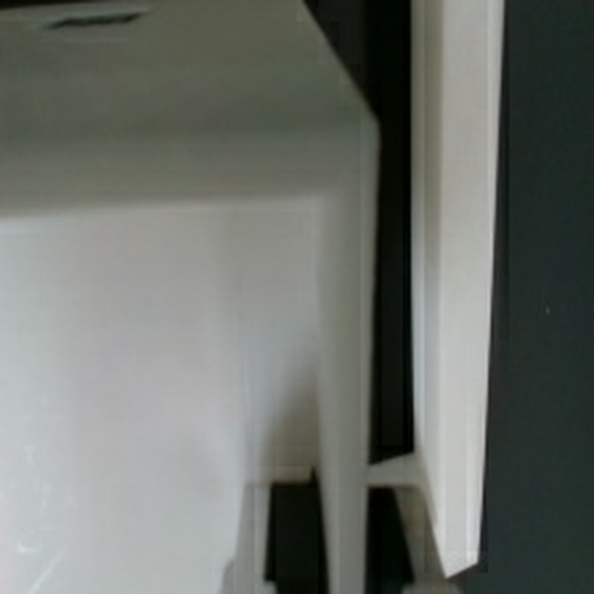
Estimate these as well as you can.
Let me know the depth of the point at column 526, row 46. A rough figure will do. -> 170 mm.
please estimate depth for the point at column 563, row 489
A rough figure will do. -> 228 mm.
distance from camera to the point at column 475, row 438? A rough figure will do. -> 177 mm.
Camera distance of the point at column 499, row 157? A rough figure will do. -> 180 mm.
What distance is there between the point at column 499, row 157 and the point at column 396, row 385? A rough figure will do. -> 73 mm.
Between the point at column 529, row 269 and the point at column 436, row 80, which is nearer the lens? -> The point at column 436, row 80.
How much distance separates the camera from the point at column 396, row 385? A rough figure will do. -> 201 mm.
